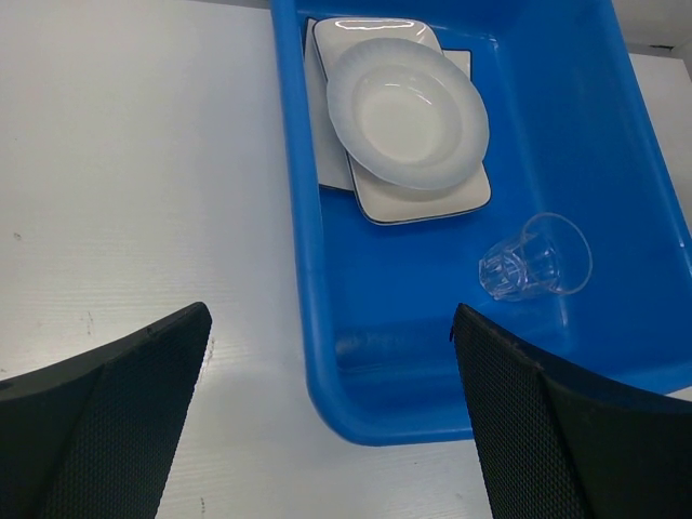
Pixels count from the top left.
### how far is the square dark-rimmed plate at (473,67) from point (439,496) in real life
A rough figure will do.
520 millimeters

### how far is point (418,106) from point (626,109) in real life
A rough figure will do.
210 millimeters

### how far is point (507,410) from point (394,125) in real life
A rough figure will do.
400 millimeters

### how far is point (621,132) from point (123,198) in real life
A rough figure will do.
504 millimeters

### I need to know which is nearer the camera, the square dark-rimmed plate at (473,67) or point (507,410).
point (507,410)

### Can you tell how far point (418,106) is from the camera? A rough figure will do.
467 millimeters

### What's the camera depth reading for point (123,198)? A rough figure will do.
404 millimeters

